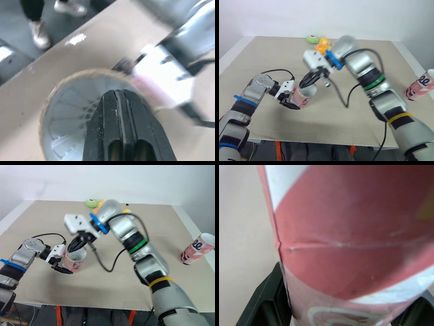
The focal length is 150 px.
(1) Need to know if pixel 158,122 is further from the camera than pixel 106,15.
Solution: no
(2) So how far away from us is pixel 165,105 in this picture in m? A rough figure will do. Just the number.
Solution: 0.12
(3) How much distance separates the camera from pixel 84,31 in m? A rough figure will do. Just the number.
Solution: 0.31
(4) Depth of pixel 119,10 from the viewer in m? A rough figure will do. Just the number.
Solution: 0.36
(5) What's the depth to pixel 3,157 in m? A rough figure will do. Just the number.
Solution: 0.19
